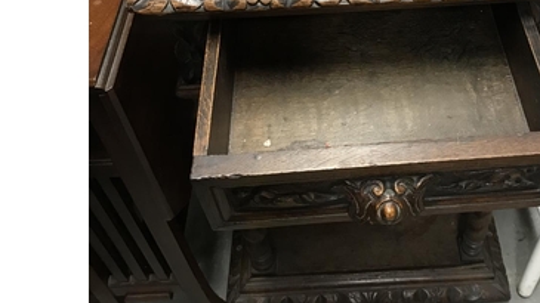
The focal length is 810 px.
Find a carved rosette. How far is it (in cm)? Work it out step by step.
Pixel: (386, 198)
Opposite edges: (349, 204), (425, 192)
Apparent size = √((425 − 349)² + (204 − 192)²) = 77 px
Physical size ≈ 8.7 cm
Distance = focal length × physical size ÷ apparent size = 810 × 8.7 ÷ 77 = 91.5 cm
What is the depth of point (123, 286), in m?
1.26
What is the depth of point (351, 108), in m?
1.07
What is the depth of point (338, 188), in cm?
93.2
